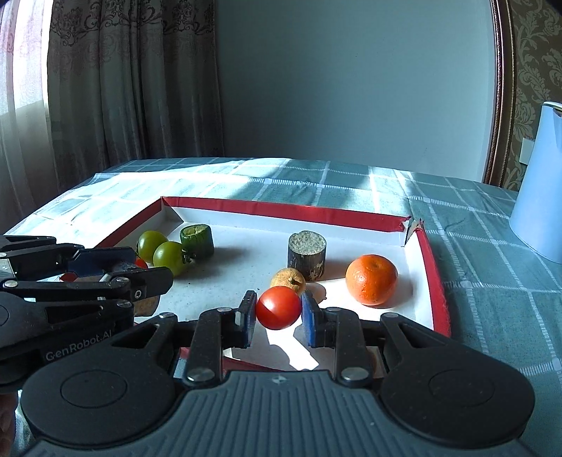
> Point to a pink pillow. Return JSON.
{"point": null}
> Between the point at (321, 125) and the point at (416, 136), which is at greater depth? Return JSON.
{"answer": "point at (321, 125)"}
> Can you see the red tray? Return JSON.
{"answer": true}
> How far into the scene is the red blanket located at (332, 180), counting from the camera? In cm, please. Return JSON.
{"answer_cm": null}
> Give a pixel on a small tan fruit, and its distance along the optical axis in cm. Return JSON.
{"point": [288, 277], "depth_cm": 20.3}
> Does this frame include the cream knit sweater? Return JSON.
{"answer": false}
